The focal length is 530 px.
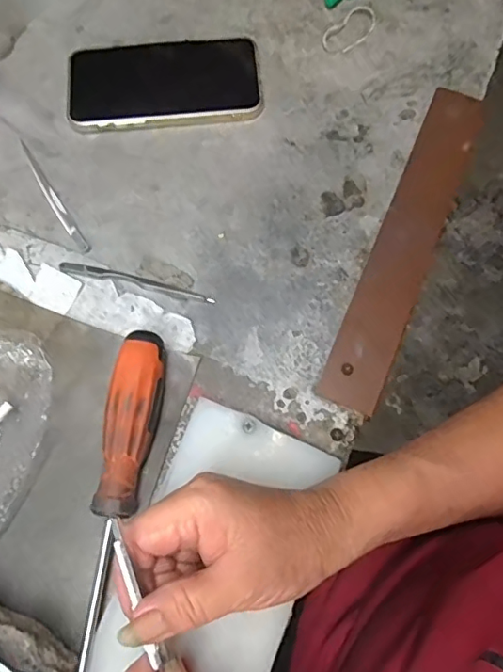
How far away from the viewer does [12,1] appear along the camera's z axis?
17.19 inches

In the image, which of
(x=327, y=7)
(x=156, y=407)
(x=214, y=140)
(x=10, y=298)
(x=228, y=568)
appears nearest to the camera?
(x=228, y=568)

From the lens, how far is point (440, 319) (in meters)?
1.043

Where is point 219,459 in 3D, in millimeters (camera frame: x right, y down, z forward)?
(-20, 74, 316)

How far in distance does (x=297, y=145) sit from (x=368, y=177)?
0.189 ft

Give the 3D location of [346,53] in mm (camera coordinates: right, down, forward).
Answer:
(74, -224, 424)

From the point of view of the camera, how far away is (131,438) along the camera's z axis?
0.986 feet

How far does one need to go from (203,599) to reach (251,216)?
249 millimetres

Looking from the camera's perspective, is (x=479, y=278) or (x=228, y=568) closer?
(x=228, y=568)

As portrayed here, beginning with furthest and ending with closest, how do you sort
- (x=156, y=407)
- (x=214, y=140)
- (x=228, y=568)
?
(x=214, y=140) → (x=156, y=407) → (x=228, y=568)

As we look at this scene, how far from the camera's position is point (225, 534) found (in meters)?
0.237

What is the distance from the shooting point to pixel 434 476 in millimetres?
272

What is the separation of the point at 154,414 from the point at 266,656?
144mm

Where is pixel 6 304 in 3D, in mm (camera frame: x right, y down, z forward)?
(-167, -21, 350)

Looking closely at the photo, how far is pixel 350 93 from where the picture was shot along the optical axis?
16.18 inches

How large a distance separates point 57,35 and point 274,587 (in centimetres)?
44.2

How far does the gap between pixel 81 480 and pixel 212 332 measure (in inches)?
4.91

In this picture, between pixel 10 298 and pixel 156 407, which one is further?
pixel 10 298

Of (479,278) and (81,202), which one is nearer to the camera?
(81,202)

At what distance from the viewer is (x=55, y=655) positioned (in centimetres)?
26.5

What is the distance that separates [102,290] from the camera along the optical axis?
1.176 ft

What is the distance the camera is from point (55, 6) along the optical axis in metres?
0.437

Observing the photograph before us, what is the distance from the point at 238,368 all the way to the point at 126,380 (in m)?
0.074
